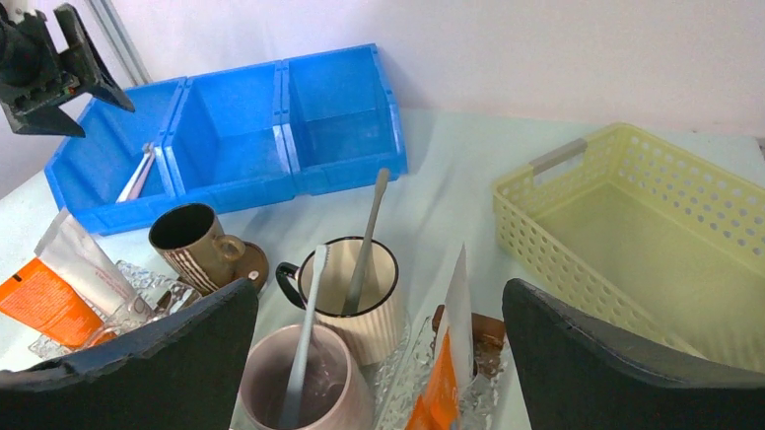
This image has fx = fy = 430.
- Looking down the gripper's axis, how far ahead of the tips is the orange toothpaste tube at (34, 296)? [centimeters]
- 8.3 cm
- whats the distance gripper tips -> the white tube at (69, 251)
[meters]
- 0.299 m
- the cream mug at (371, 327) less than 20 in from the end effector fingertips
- yes
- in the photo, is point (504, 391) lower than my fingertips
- yes
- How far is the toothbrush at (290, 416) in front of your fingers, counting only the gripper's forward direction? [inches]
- 1.0 in
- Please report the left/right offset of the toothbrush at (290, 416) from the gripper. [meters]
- 0.072 m left
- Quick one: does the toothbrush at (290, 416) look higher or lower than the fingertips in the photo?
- lower
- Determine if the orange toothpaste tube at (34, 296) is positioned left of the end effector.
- yes
